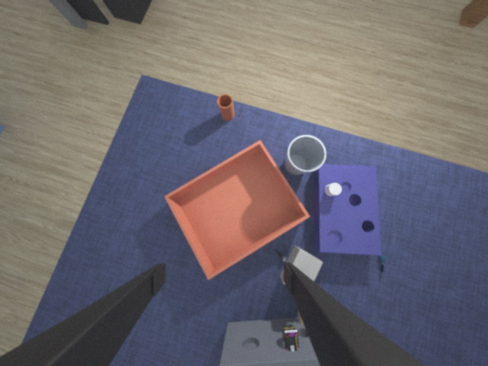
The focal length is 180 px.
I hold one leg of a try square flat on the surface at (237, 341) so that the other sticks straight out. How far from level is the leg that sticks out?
0 degrees.
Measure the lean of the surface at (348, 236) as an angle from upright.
90 degrees.
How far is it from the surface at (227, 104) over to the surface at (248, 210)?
11.5 inches.
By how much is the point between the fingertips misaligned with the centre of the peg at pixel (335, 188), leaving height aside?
9.2 inches.
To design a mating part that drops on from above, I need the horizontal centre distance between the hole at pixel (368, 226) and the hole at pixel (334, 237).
3.3 inches.
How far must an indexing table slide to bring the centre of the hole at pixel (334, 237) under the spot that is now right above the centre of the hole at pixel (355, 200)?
4.0 inches.
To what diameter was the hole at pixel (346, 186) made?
0.9 inches.
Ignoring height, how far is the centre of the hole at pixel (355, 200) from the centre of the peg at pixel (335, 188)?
2.4 inches.
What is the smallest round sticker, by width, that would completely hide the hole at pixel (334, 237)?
1.4 inches.
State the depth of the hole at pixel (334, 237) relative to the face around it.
0.2 inches.
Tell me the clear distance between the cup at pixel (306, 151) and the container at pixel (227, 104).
7.0 inches.
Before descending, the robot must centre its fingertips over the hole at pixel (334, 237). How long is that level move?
8.5 inches.
